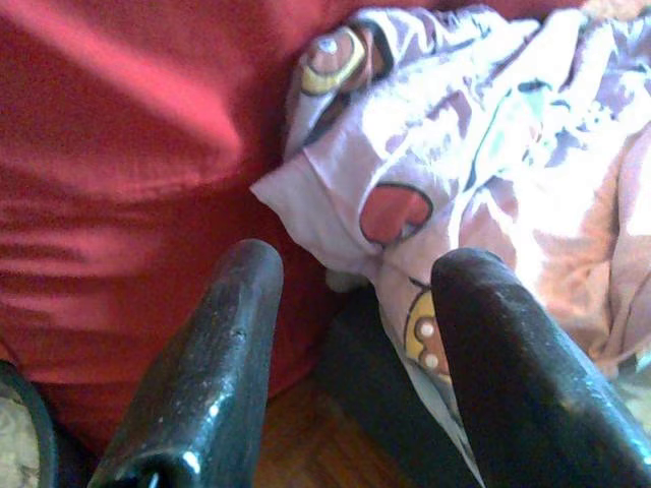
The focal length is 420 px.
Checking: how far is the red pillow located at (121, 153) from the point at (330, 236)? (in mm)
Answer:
159 millimetres
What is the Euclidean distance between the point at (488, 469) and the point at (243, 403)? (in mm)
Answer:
46 millimetres
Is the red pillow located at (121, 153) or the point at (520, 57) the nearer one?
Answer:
The red pillow located at (121, 153)
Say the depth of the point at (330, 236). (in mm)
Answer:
321 millimetres
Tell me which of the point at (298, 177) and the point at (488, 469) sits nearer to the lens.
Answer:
The point at (488, 469)
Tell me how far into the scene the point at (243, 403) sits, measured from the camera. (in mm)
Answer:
61 millimetres
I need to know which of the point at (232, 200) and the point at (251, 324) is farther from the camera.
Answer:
The point at (232, 200)
